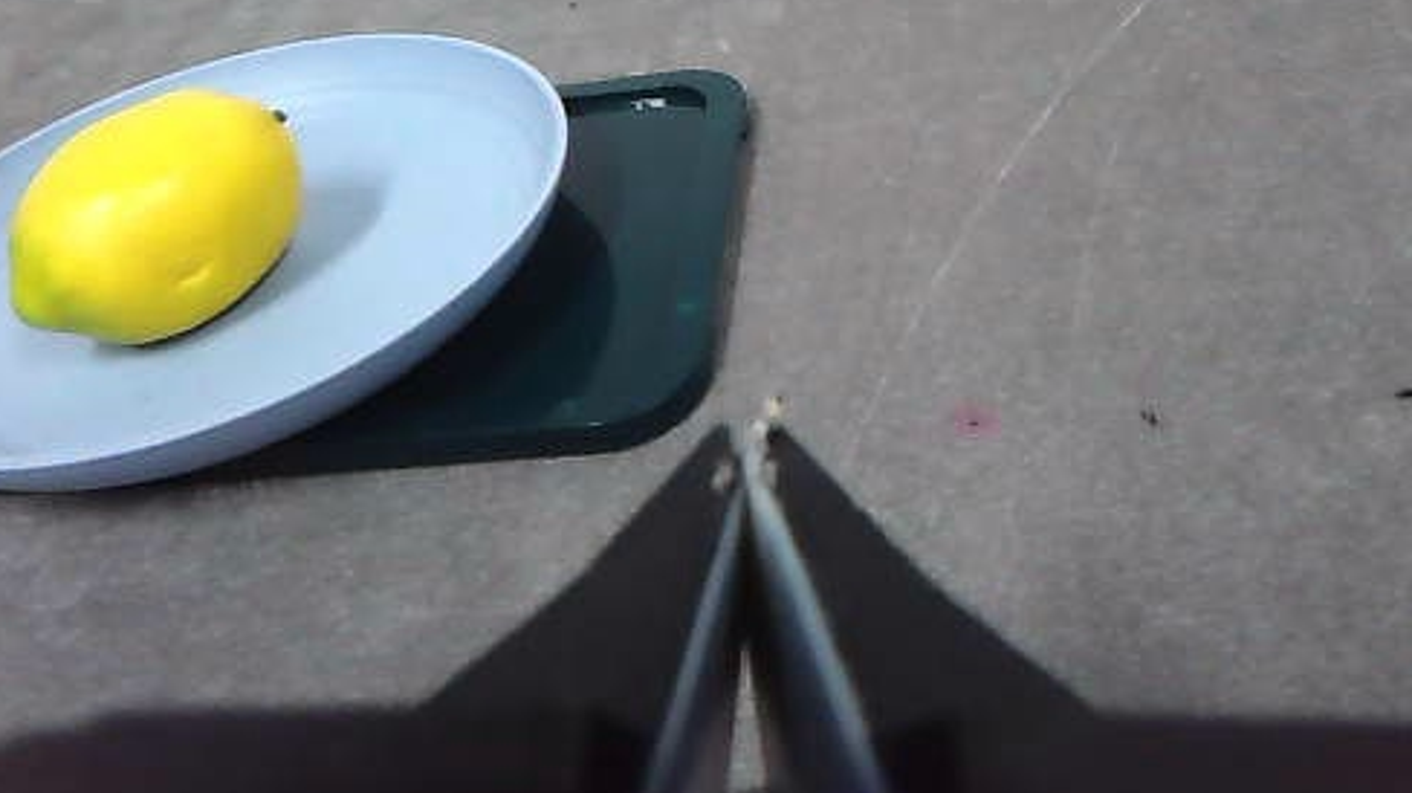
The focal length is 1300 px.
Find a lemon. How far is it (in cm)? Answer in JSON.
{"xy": [160, 212], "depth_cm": 32.0}
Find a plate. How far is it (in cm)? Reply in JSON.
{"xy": [429, 137], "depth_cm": 40.1}
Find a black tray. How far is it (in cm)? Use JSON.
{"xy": [591, 354], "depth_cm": 31.9}
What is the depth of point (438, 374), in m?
0.323
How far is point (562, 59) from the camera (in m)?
0.460
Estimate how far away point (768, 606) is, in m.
0.109
